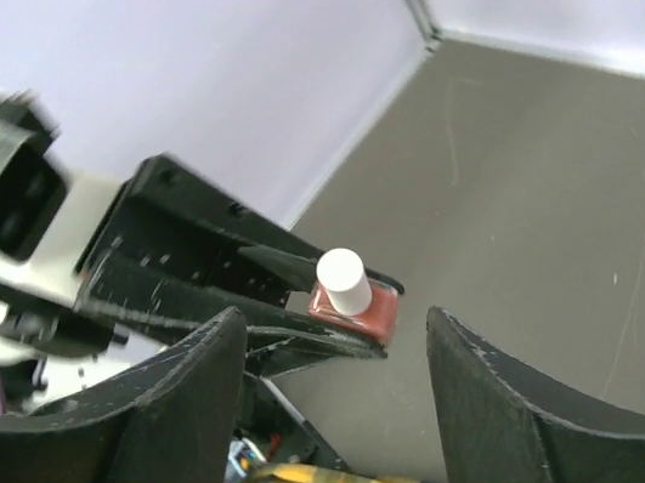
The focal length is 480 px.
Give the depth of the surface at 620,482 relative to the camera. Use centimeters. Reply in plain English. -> Around 5.0 centimetres.
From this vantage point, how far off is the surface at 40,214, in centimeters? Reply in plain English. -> The camera is 19.7 centimetres from the surface at 40,214.
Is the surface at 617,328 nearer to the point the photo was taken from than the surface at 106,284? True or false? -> False.
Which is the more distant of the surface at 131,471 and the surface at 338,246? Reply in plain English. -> The surface at 338,246 is deeper.
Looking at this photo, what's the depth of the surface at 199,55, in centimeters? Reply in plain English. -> Maybe 75.4 centimetres.
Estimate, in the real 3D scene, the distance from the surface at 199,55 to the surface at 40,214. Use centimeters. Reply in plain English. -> Just about 62.8 centimetres.
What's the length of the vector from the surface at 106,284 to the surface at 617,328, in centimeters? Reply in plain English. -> That's roughly 56.6 centimetres.
